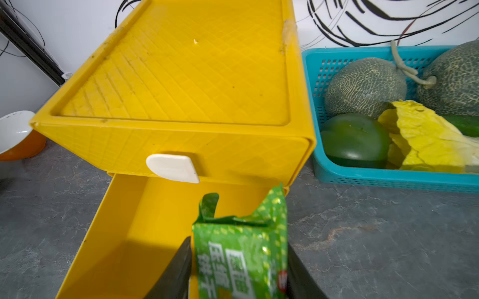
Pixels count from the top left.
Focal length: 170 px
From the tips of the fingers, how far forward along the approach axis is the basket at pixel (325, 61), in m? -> That'd be 0.321 meters.
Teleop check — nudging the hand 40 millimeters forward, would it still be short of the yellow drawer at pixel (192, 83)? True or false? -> True
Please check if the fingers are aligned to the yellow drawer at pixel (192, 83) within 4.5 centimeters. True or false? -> False
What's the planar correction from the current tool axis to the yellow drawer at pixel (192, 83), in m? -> Move the gripper 0.033 meters left and 0.073 meters up.
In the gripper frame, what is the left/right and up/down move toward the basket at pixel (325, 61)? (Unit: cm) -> In the gripper's frame, pointing the fingers straight at the basket at pixel (325, 61) calls for a shift of 18.3 centimeters right and 8.5 centimeters up.
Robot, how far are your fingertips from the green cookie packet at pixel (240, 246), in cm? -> Approximately 3.6 centimeters.
